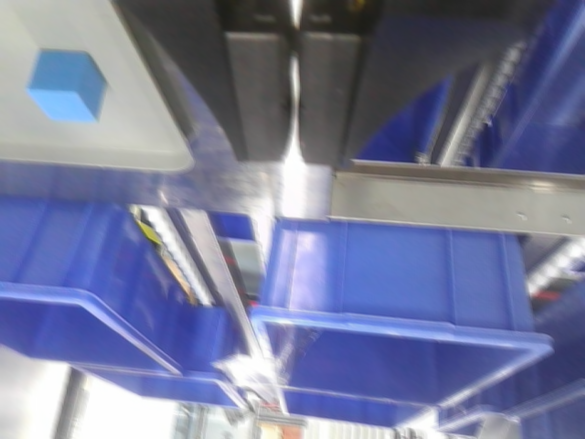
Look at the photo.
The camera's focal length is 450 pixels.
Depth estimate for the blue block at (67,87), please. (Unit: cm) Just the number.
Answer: 31.0
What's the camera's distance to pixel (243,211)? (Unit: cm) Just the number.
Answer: 57.4
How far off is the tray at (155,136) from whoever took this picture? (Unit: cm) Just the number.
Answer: 41.6
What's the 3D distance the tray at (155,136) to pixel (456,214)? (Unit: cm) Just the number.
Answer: 38.0
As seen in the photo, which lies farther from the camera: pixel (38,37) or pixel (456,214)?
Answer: pixel (456,214)
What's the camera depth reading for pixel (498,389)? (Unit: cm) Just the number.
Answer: 91.3
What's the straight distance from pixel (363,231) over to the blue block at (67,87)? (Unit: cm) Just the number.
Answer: 38.8
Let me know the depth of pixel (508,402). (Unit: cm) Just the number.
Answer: 88.3
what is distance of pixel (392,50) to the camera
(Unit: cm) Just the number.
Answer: 6.9
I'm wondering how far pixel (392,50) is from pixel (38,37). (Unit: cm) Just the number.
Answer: 33.0
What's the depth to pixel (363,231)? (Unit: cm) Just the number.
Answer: 60.0
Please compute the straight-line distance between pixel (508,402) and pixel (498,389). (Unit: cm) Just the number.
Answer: 3.4
